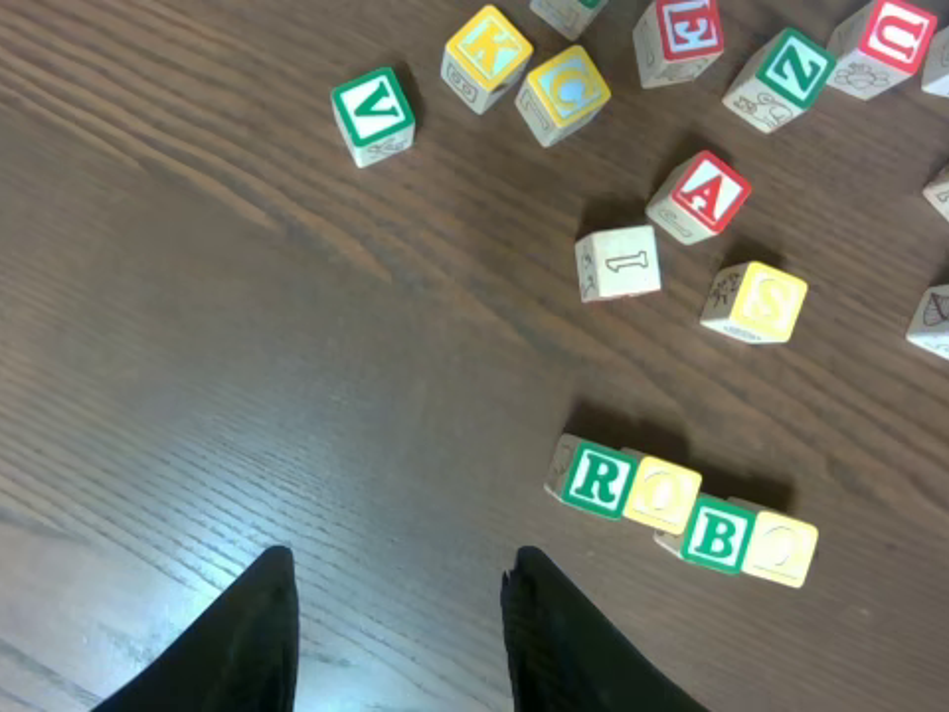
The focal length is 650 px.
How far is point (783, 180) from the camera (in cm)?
32.6
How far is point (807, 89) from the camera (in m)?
0.295
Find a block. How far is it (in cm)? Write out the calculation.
Location: (564, 91)
Opposite edges: (526, 119), (598, 71)
Apparent size = √((598 - 526)² + (119 - 71)²) = 87 px
True size ≈ 3.8 cm
Distance from the camera = focal length · true size / apparent size = 650 · 3.8 / 87 = 28.4 cm
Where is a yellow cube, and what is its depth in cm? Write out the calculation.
Location: (783, 536)
Opposite edges: (771, 581), (790, 518)
Apparent size = √((790 - 771)² + (581 - 518)²) = 66 px
True size ≈ 3.0 cm
Distance from the camera = focal length · true size / apparent size = 650 · 3.0 / 66 = 29.5 cm
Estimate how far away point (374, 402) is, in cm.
32.2
